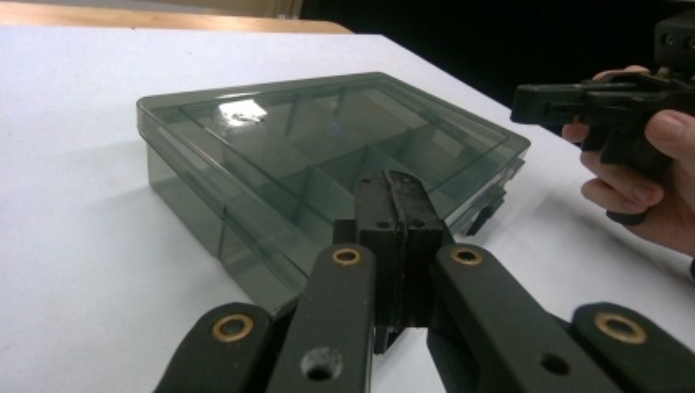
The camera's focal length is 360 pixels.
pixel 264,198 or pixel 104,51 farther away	pixel 104,51
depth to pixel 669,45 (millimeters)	233
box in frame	Yes.
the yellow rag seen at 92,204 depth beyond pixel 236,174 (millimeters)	Yellow rag not found.
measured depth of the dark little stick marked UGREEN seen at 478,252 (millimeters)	Can't see any dark little stick marked UGREEN.
